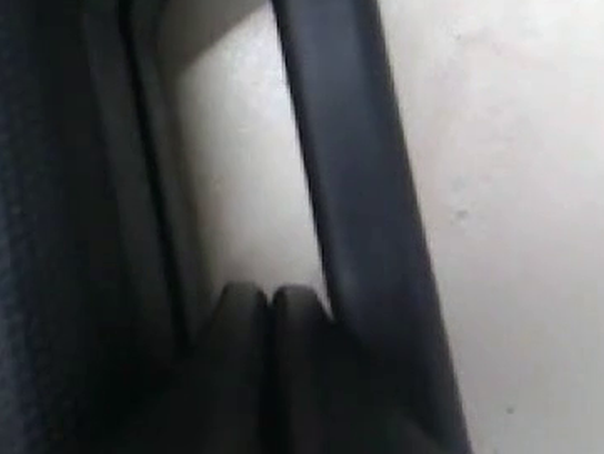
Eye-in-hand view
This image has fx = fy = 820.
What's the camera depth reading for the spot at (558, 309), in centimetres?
14.1
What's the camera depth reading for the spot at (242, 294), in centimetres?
11.2
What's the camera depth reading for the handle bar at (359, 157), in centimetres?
10.5
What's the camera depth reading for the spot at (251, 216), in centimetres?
13.9
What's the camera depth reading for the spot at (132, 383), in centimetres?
10.2
